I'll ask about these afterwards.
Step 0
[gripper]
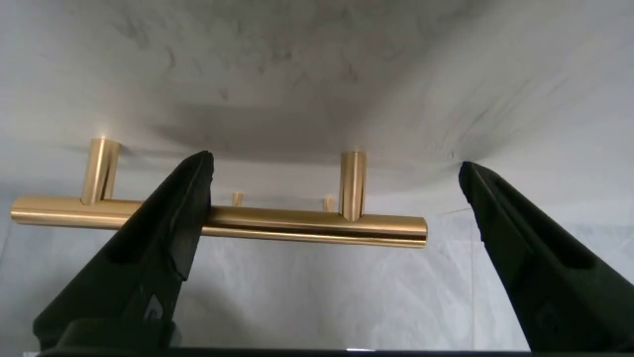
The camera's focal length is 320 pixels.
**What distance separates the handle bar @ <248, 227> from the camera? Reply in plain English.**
The depth of the handle bar @ <248, 227> is 122 mm.

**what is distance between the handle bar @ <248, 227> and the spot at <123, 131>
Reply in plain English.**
A string stretched from the handle bar @ <248, 227> to the spot at <123, 131> would measure 61 mm.

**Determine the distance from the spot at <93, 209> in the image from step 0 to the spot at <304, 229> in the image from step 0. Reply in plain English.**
A string stretched from the spot at <93, 209> in the image from step 0 to the spot at <304, 229> in the image from step 0 would measure 80 mm.

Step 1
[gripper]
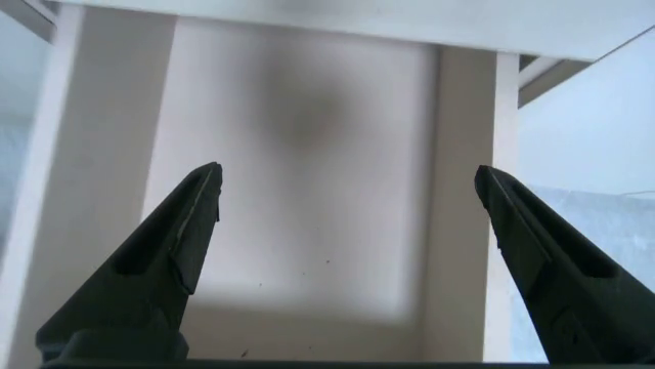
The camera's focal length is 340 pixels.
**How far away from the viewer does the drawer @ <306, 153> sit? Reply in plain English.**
The camera sees the drawer @ <306, 153> at a depth of 375 mm.

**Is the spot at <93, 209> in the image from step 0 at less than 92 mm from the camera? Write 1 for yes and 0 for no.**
0

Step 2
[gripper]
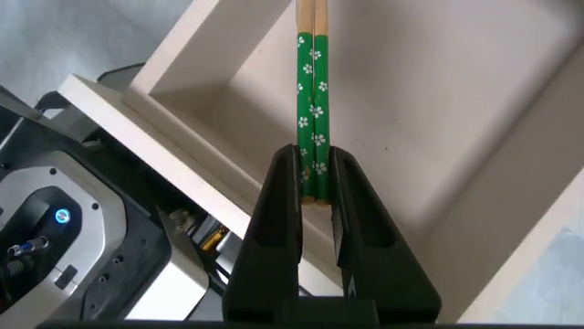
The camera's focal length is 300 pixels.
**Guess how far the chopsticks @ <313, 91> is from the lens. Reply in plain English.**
The camera's distance to the chopsticks @ <313, 91> comes out to 143 mm.

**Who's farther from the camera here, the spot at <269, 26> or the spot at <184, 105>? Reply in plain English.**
Between the spot at <269, 26> and the spot at <184, 105>, the object deeper in the scene is the spot at <269, 26>.

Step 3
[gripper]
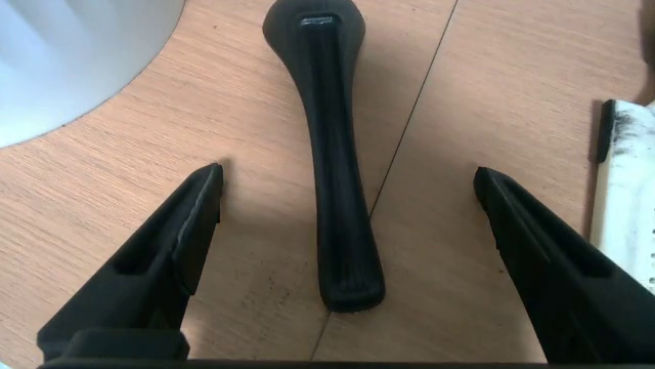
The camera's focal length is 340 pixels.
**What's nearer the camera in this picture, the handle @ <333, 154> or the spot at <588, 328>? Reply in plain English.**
Of the spot at <588, 328> and the handle @ <333, 154>, the one nearer the lens is the spot at <588, 328>.

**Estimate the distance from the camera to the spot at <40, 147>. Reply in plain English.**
The estimated depth of the spot at <40, 147> from the camera is 145 mm.

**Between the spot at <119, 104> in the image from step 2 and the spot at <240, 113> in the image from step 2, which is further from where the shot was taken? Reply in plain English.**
Between the spot at <240, 113> in the image from step 2 and the spot at <119, 104> in the image from step 2, the object deeper in the scene is the spot at <240, 113> in the image from step 2.

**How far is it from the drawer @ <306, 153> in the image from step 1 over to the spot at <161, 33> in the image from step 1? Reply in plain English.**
The segment joining the drawer @ <306, 153> in the image from step 1 and the spot at <161, 33> in the image from step 1 has a length of 208 mm.

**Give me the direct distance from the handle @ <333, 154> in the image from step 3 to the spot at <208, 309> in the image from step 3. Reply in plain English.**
Taking depth into account, the handle @ <333, 154> in the image from step 3 and the spot at <208, 309> in the image from step 3 are 74 mm apart.

